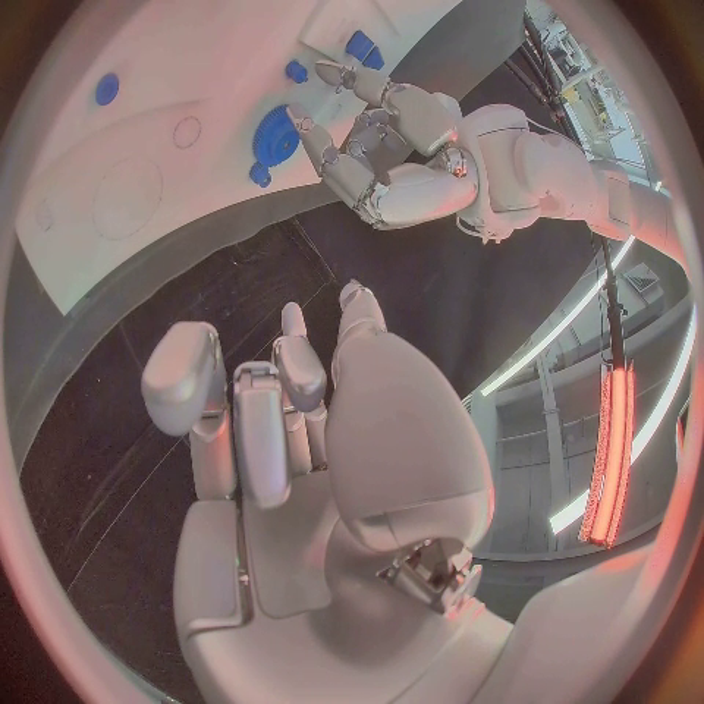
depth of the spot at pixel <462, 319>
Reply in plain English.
About 33.2 inches.
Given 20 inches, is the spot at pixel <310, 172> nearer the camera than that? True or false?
True
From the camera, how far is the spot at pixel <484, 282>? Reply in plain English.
The spot at pixel <484, 282> sits about 28.9 inches away.
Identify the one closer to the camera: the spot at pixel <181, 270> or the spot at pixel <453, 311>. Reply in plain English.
The spot at pixel <181, 270> is nearer the lens.
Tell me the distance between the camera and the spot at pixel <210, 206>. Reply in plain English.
Somewhere near 6.5 inches.
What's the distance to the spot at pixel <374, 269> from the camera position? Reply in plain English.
Depth: 33.1 inches.
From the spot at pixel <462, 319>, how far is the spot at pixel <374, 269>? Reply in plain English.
Roughly 18.1 inches.
